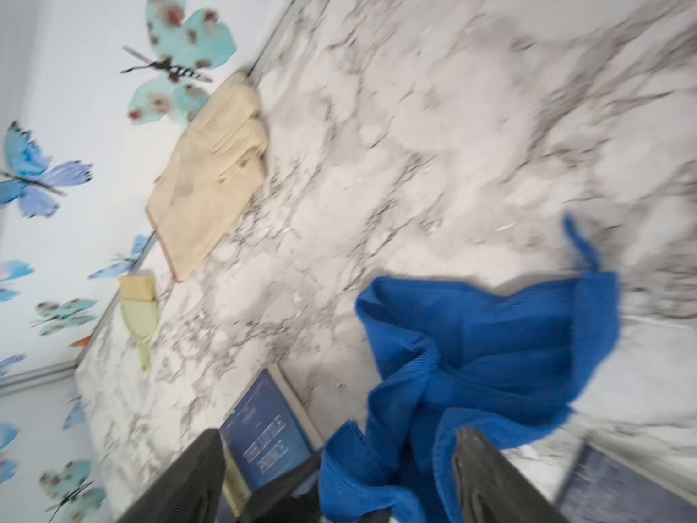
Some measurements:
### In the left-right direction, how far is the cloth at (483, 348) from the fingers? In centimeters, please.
right by 10.4 cm

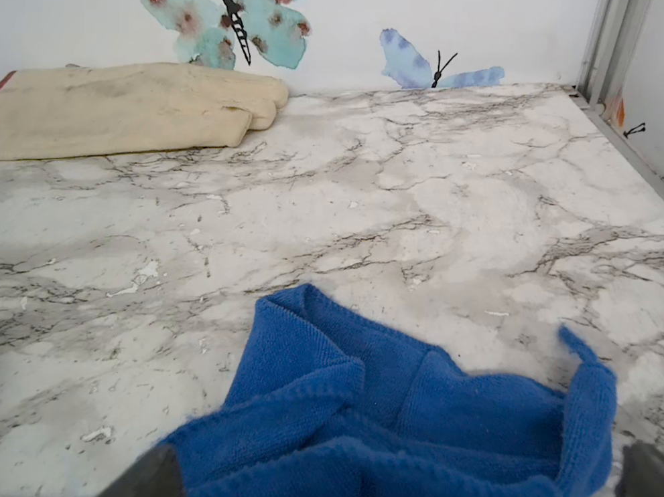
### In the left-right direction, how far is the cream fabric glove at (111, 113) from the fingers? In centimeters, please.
left by 22.5 cm

